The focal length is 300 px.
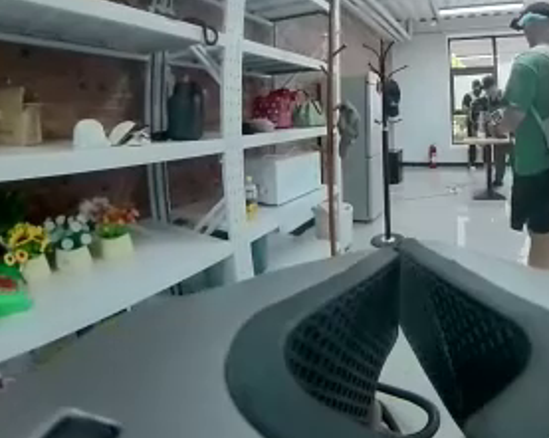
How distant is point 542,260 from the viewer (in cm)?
117.9

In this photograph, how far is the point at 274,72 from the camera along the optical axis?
211.6 cm

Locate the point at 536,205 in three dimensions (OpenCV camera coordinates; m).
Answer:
(1.180, 0.032, 1.073)

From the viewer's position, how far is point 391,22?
3.369 metres

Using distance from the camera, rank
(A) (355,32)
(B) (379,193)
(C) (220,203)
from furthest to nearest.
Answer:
(A) (355,32), (B) (379,193), (C) (220,203)

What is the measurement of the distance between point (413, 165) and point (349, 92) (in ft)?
9.320

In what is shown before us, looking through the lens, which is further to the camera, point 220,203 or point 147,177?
point 147,177

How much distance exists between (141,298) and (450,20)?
5.323m

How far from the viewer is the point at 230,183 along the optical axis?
1.304 m

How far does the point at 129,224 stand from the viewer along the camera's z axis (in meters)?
1.597

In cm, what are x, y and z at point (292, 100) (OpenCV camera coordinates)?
(8.3, -74.9, 186.2)

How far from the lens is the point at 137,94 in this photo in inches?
60.88

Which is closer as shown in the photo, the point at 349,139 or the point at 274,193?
the point at 349,139

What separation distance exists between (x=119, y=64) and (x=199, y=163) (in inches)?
29.30

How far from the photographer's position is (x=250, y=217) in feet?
5.209

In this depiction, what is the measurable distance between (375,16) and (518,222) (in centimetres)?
343.3

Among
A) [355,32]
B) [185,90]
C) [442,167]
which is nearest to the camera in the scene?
[185,90]

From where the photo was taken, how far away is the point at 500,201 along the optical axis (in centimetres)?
282.7

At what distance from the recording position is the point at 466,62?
12.056ft

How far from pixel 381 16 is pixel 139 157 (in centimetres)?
379.3

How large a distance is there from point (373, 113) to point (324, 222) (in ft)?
3.906

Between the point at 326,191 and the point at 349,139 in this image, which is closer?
the point at 349,139

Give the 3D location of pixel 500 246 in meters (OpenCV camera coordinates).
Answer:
(1.696, 0.350, 1.985)
